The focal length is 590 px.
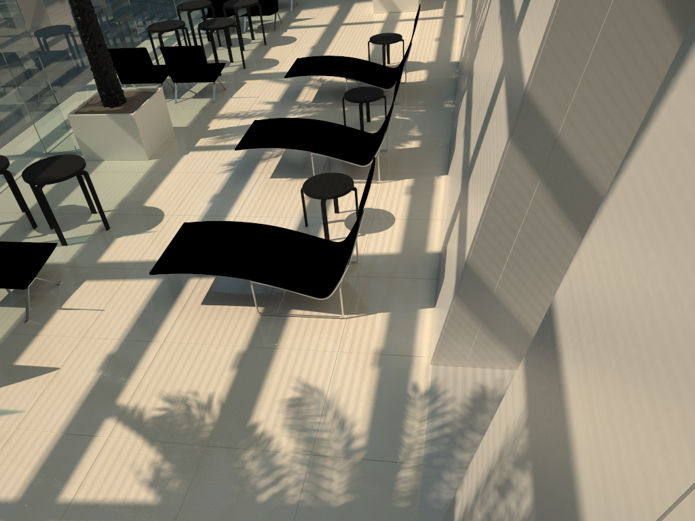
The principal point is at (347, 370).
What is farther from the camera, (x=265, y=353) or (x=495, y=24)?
(x=495, y=24)

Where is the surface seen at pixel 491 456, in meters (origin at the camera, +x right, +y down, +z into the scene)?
(0.57, 0.34, 2.32)

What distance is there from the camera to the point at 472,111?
6.10 metres

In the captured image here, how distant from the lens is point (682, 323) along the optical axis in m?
1.13

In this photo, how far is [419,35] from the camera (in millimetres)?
11708

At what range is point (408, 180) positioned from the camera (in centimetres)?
737

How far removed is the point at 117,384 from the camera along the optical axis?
5091 mm

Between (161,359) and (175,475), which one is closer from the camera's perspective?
(175,475)

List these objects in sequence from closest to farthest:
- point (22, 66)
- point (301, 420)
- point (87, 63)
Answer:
1. point (301, 420)
2. point (22, 66)
3. point (87, 63)

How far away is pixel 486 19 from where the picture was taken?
681cm

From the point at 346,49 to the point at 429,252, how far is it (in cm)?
729

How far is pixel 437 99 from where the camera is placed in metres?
9.22

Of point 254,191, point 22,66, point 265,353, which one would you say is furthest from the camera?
point 22,66

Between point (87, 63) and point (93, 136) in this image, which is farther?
point (87, 63)

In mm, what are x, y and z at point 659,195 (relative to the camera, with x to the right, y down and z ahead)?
(714, -400, 1354)

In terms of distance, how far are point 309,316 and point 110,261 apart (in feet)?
8.41

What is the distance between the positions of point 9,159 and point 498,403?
7.47m

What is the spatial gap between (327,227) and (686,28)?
12.7 feet

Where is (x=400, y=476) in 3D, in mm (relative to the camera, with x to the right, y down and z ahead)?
(376, 749, 4179)

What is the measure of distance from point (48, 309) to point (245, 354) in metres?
2.27

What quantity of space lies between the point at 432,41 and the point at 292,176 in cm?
582

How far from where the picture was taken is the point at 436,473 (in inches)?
164

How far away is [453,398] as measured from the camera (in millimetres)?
4675
